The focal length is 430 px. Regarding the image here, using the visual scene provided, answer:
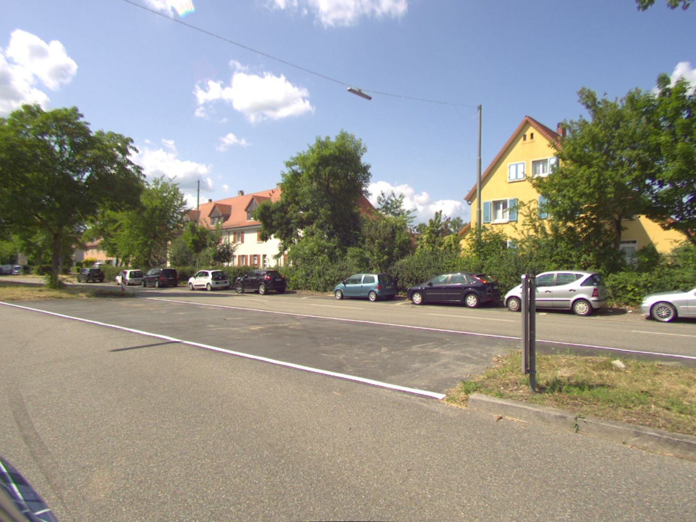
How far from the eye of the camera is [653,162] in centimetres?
1580

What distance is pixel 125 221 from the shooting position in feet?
145

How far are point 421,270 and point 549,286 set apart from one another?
717cm

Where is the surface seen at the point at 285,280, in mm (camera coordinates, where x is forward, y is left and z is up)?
(29702, 4278, -1284)

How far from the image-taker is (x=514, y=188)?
2857 centimetres

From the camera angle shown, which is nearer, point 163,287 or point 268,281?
point 268,281

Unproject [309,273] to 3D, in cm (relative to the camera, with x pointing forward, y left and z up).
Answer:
(2810, 245, -76)

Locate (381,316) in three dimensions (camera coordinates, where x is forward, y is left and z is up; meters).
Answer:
(13.83, -1.07, -1.72)

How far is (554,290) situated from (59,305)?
19175 millimetres

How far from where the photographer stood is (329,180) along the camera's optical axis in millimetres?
27825

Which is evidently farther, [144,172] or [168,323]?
[144,172]

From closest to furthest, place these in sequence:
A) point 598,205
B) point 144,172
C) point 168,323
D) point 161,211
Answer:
point 168,323 < point 598,205 < point 144,172 < point 161,211

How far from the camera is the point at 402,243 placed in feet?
79.1

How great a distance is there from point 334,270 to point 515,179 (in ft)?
43.6

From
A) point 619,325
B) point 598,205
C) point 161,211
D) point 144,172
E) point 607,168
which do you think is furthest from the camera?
point 161,211

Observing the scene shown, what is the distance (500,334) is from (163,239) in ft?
134

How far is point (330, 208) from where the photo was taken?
25.8 meters

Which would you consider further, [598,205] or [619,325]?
[598,205]

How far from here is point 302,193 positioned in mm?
26847

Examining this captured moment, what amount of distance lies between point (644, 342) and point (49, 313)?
53.5 feet

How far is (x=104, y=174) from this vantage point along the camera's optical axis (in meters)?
25.8

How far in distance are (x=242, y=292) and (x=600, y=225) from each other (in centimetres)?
2128

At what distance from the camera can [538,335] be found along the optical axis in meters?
9.81
